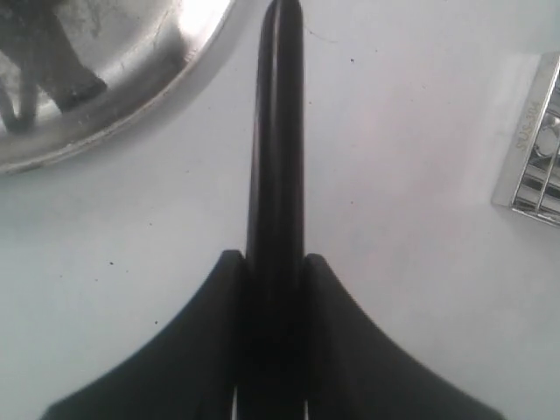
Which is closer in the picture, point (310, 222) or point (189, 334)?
point (189, 334)

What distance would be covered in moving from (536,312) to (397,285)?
0.367ft

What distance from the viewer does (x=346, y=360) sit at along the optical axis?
72 mm

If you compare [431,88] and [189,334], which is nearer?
[189,334]

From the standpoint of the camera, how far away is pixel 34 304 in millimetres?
206

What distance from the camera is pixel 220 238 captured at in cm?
22.9

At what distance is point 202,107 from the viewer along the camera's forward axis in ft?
0.725

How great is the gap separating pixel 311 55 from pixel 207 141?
0.075 metres

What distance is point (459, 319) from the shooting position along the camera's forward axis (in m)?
0.279

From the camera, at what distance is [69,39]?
0.195 meters

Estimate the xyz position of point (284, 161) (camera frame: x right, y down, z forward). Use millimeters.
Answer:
(2, -7, 114)

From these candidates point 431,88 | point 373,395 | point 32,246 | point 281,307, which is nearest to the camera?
point 373,395

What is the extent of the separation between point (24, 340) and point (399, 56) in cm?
24.6

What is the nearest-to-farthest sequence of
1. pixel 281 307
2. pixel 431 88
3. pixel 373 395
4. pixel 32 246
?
pixel 373 395, pixel 281 307, pixel 32 246, pixel 431 88

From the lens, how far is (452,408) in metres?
0.058

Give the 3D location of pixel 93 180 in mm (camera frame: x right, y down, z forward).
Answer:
(-89, -4, 208)

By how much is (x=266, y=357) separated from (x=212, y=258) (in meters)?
0.129

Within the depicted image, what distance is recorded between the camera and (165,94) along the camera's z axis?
21.5 cm

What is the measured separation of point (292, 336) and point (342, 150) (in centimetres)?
15.7

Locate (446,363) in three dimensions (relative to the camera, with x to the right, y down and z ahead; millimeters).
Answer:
(107, 111, 278)

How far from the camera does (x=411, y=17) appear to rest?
253mm

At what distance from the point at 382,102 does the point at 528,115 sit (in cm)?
10.3
